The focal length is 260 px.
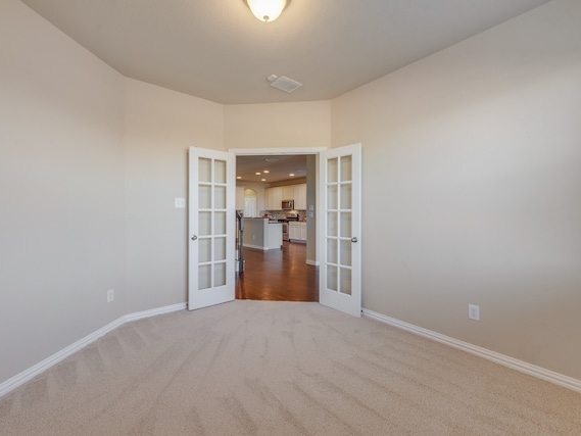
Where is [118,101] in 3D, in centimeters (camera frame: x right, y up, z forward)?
(-182, 123, 276)

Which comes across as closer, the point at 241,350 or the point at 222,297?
the point at 241,350

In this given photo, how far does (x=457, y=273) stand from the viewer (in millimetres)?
2332

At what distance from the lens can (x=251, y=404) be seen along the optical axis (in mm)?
1581

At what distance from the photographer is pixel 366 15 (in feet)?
6.48

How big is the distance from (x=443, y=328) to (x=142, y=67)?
385 centimetres

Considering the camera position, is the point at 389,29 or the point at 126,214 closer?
the point at 389,29

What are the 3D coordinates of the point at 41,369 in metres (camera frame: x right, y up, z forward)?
(-1.85, -1.12, 1.92)

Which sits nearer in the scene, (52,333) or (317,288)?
(52,333)

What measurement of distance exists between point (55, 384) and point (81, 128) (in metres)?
2.02

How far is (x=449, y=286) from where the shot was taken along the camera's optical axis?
2.38m

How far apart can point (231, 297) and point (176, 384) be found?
1.75m

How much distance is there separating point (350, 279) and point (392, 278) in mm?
548

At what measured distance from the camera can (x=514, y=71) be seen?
2019 mm

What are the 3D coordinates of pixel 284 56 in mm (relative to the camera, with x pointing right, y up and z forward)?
(-60, 1521, 2478)

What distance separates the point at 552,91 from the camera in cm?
186

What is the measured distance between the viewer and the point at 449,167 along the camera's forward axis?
7.79 ft

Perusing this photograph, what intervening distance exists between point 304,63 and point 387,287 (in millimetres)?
2460

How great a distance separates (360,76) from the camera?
2856 millimetres

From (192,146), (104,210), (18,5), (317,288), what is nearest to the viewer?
(18,5)

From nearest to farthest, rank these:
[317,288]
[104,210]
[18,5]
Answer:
1. [18,5]
2. [104,210]
3. [317,288]

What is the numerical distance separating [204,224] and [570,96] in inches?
138

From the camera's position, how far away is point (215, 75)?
2780 mm
